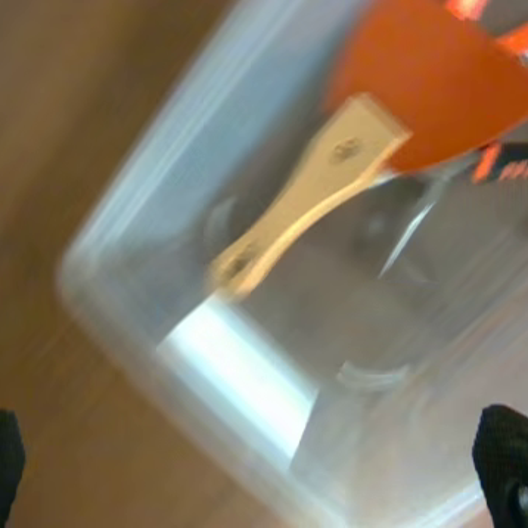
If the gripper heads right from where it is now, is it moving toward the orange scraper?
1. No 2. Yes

2

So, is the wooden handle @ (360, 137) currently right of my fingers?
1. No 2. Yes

2

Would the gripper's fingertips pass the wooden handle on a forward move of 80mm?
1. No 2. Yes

1

